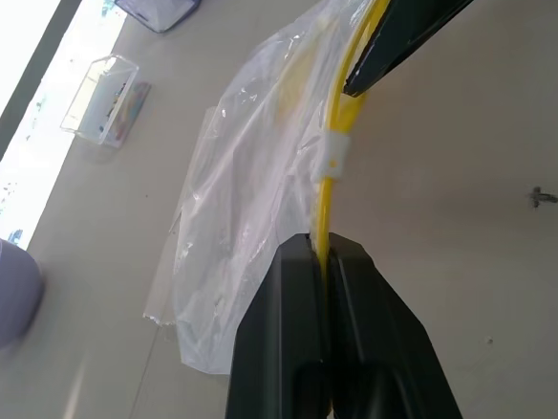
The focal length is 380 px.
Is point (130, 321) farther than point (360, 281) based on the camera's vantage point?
Yes

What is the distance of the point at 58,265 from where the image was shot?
1.379 feet

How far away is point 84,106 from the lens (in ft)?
1.52

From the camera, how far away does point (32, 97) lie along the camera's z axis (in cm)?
72.3

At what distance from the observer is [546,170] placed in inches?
4.61

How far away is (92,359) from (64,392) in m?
0.04

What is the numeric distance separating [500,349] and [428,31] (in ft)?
0.29

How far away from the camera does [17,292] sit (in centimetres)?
39.3

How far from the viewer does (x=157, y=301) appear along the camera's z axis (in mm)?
243

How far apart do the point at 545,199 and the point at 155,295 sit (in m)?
0.22

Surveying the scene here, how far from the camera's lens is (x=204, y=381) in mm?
184

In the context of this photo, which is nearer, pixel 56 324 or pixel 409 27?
pixel 409 27

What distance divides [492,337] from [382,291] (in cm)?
6.5

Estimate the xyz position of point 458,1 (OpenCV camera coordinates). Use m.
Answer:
(0.039, -0.045, 0.081)

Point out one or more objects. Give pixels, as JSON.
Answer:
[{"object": "yellow seal strip", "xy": [335, 118]}]

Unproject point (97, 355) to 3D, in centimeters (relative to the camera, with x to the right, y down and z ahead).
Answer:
(-13.7, 11.0, 27.7)

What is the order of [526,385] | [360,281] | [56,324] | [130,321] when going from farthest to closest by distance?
1. [56,324]
2. [130,321]
3. [526,385]
4. [360,281]

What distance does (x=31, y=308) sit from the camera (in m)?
0.41
